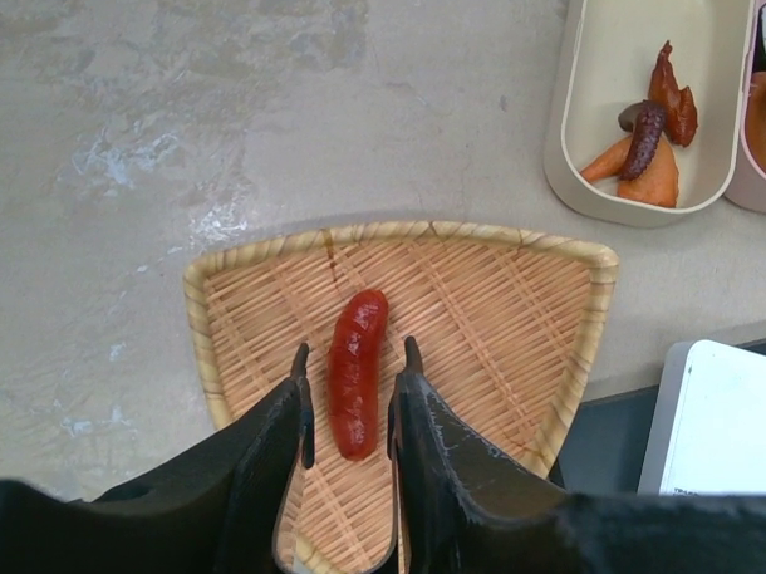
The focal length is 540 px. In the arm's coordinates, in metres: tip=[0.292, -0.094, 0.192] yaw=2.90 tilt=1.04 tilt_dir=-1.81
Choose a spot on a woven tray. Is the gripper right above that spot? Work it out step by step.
Woven tray: pixel (496, 290)
Going straight down, the gripper lands at: (364, 389)
Error right in the picture ≈ 0.074 m
Error up in the picture ≈ 0.055 m
Picture right, in the arm's axes = (cos(yaw), sin(yaw)) = (cos(2.90), sin(2.90)) = (-0.971, 0.239)
Picture up, in the arm's axes = (-sin(yaw), cos(yaw)) = (-0.239, -0.971)
Move = error right × picture right + error up × picture up = 0.074 × (-0.971, 0.239) + 0.055 × (-0.239, -0.971) = (-0.085, -0.036) m
Target = tip + move = (0.292, -0.094) + (-0.085, -0.036) = (0.207, -0.130) m
Distance to move = √((-0.085)² + (-0.036)²) = 0.092 m
Lined up (within 0.02 m)? 0.092 ≥ 0.02, so no
